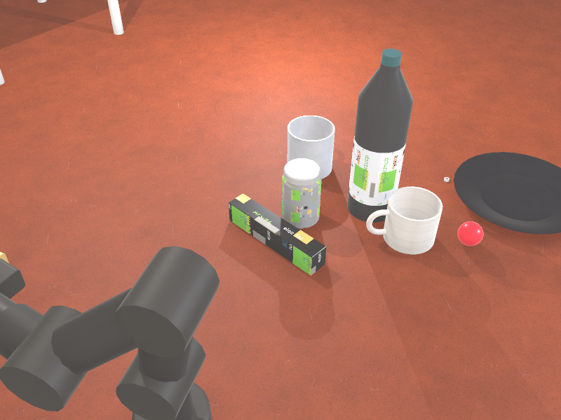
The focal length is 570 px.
Seen from the camera, the jar at (x=301, y=192) lies at a depth of 97.4 centimeters.
In camera coordinates, the ball at (x=470, y=233) has a depth of 97.6 centimeters.
The additional distance from the camera to the surface at (x=133, y=169), beyond the surface at (x=373, y=233), is 17.2 centimeters.
The range from the camera to the mug at (x=406, y=229) is 95.5 centimeters.
